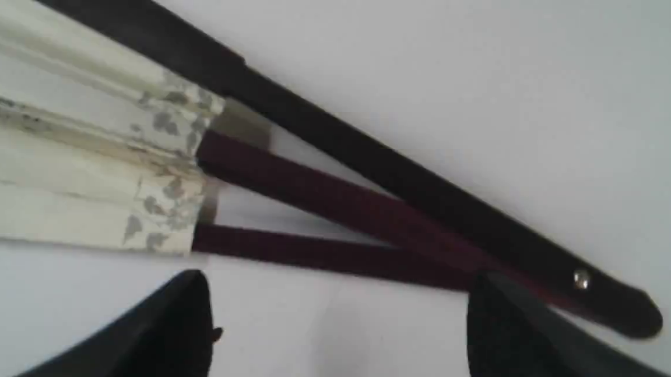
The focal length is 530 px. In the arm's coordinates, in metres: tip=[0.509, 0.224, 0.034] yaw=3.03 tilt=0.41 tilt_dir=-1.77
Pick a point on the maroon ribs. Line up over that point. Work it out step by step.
Maroon ribs: at (333, 204)
Where the gripper would land: (331, 279)
Offset right in the picture ≈ 0.000 m
Offset up in the picture ≈ 0.024 m
Picture right, in the arm's axes = (cos(yaw), sin(yaw)) = (cos(3.03), sin(3.03)) = (-0.994, 0.111)
Picture up, in the arm's axes = (-sin(yaw), cos(yaw)) = (-0.111, -0.994)
Move = offset right * picture right + offset up * picture up = 0.000 * (-0.994, 0.111) + 0.024 * (-0.111, -0.994) = (-0.003, -0.024) m
Target = tip + move = (0.509, 0.224) + (-0.003, -0.024) = (0.506, 0.200) m
Length of the move = sqrt((-0.003)^2 + (-0.024)^2) = 0.024 m
Lined up before moving (within 0.02 m)? 0.024 >= 0.02, so no
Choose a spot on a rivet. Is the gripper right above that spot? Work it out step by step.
Rivet: at (582, 279)
Where the gripper would land: (331, 279)
Offset right in the picture ≈ 0.069 m
Offset up in the picture ≈ 0.004 m
Picture right, in the arm's axes = (cos(yaw), sin(yaw)) = (cos(3.03), sin(3.03)) = (-0.994, 0.111)
Picture up, in the arm's axes = (-sin(yaw), cos(yaw)) = (-0.111, -0.994)
Move = offset right * picture right + offset up * picture up = 0.069 * (-0.994, 0.111) + 0.004 * (-0.111, -0.994) = (-0.069, 0.004) m
Target = tip + move = (0.509, 0.224) + (-0.069, 0.004) = (0.440, 0.228) m
Length of the move = sqrt((-0.069)^2 + 0.004^2) = 0.069 m
Lined up (within 0.02 m)? 0.069 >= 0.02, so no
